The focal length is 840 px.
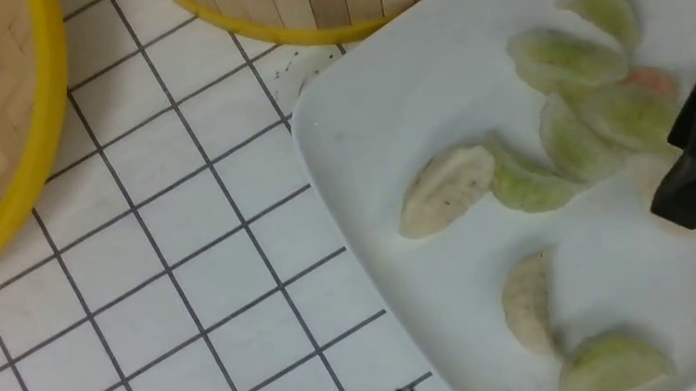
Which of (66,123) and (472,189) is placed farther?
(66,123)

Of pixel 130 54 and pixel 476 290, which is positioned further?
pixel 130 54

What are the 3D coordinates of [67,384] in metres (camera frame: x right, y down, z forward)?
(-0.146, 0.099, 0.436)

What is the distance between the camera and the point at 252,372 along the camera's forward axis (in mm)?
427

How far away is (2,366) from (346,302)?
0.605ft

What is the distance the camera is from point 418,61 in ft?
1.46

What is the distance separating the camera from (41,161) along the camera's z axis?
417 mm

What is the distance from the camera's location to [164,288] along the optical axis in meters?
0.44

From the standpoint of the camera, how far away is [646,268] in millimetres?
406

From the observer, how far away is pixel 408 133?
441 millimetres

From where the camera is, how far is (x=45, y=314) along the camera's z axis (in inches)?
17.57

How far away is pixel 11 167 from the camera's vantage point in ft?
1.41

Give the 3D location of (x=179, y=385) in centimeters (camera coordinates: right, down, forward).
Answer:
(-8.7, 9.8, 42.9)

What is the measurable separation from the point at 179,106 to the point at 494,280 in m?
0.20

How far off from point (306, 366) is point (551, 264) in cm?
13.4

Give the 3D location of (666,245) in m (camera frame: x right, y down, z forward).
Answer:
(0.156, 0.025, 0.408)

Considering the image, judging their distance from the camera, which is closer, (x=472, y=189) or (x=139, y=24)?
(x=472, y=189)

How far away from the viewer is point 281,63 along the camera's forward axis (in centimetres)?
46.6

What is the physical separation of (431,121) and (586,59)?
0.273 feet

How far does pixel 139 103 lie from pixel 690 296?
0.31 meters

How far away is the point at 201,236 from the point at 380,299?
0.333ft
